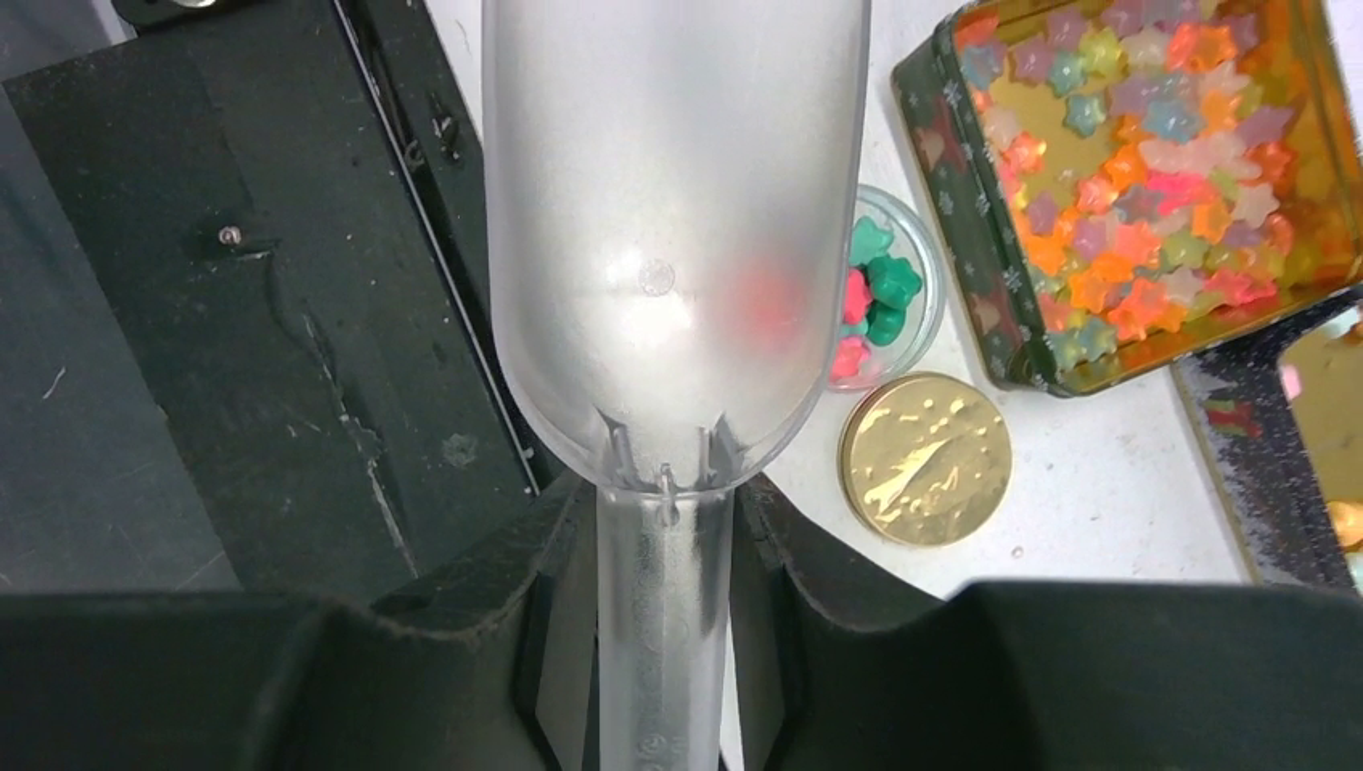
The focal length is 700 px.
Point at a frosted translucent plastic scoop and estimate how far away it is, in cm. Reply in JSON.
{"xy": [674, 108], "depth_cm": 11.4}
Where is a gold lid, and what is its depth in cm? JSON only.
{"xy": [925, 458], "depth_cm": 33.0}
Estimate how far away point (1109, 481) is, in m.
0.36
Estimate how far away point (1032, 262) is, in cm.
33.1
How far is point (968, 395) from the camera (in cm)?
33.2
